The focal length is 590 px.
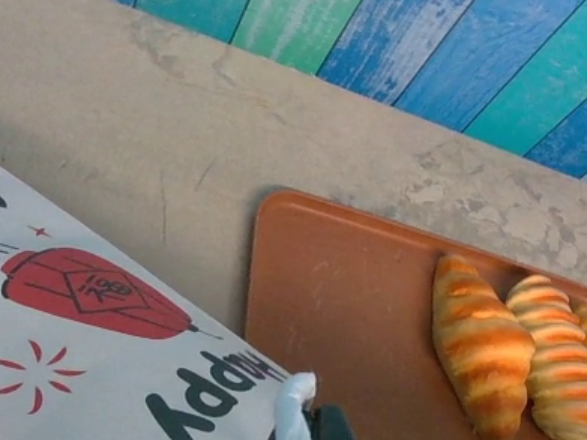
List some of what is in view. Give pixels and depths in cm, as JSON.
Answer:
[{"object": "paper bag", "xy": [5, 370], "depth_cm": 20.2}]

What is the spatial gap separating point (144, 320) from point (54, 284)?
0.039 metres

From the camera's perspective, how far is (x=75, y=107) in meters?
0.442

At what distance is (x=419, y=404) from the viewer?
42.4 cm

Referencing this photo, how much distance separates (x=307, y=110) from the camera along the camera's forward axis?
1.822ft

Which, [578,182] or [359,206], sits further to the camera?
[578,182]

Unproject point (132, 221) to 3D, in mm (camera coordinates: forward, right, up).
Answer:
(409, -111, -1)

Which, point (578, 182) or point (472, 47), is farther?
point (578, 182)

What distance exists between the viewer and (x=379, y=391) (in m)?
0.416

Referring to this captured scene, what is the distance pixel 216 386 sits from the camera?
231mm

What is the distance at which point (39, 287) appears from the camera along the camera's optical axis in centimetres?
23.8

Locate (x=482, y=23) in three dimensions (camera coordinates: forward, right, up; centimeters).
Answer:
(56.7, 18.4, 19.1)

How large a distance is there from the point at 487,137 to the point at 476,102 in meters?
0.056

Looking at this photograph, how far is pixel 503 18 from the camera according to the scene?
0.563 meters

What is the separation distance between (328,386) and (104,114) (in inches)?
10.28

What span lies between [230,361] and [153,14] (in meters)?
0.414

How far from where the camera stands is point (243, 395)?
0.231 m

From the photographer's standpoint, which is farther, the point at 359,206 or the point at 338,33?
the point at 338,33
